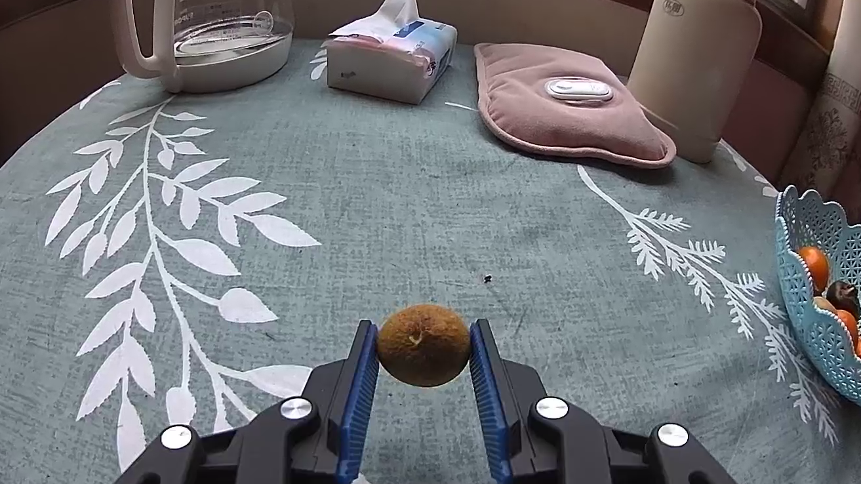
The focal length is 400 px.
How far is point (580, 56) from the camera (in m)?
0.375
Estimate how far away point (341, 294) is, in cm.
17.8
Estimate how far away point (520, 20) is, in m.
0.512
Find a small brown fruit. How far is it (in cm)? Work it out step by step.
Pixel: (425, 342)
Endpoints: (377, 345), (469, 345)
Size in pixels = 469 - 377 = 92 px
Physical size: about 2.6 cm
Distance from the camera = focal length * physical size / size in pixels = 400 * 2.6 / 92 = 11.3 cm
